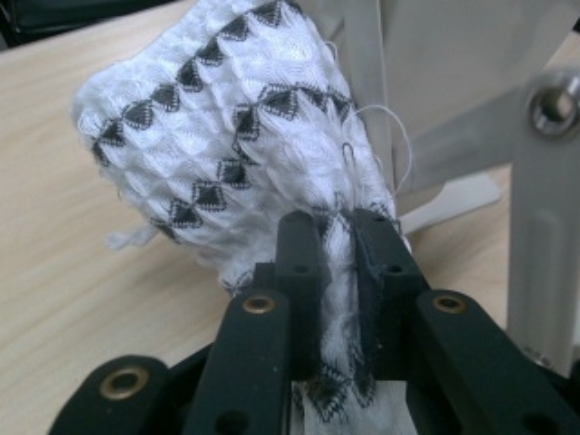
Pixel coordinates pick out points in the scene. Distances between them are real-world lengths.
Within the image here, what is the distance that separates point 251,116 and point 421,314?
0.209 ft

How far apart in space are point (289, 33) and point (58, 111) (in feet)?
0.748

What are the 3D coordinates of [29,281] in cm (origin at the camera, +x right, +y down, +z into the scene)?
(-13.1, 3.2, 19.7)

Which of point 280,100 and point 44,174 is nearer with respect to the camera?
point 280,100

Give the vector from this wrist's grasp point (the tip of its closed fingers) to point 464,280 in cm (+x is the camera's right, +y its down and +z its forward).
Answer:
(8.5, 2.7, 10.0)

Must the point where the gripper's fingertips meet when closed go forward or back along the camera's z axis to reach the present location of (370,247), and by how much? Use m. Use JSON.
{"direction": "back", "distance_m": 0.028}

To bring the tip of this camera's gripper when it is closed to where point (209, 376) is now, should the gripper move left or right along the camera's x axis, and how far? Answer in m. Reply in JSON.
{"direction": "left", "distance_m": 0.022}

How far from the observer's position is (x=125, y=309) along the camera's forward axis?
0.192 m

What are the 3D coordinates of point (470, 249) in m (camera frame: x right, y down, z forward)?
(0.104, 0.018, 0.225)

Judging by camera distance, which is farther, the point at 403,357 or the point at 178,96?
the point at 178,96

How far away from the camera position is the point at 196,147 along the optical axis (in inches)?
4.62

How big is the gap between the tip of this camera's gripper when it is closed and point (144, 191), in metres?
0.065

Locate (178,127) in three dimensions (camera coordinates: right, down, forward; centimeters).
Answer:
(-3.3, -2.7, 11.6)

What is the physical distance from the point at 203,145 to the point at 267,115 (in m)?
0.026

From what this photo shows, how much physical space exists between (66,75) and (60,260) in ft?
0.533

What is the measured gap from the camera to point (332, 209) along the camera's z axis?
0.097m

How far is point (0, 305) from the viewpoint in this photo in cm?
18.9

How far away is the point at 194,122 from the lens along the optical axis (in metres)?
0.114

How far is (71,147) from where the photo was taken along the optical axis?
251 mm

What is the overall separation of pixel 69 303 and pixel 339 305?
158 millimetres

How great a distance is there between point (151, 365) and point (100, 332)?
143 mm

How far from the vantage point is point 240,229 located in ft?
0.436

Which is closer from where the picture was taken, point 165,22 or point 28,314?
point 28,314

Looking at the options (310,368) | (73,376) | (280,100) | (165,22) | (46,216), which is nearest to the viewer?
(310,368)

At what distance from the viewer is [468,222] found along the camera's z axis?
23.6cm

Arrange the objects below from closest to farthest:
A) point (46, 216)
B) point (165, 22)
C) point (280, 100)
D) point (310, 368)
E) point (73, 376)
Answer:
point (310, 368), point (280, 100), point (73, 376), point (46, 216), point (165, 22)

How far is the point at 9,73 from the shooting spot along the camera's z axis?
11.39 inches
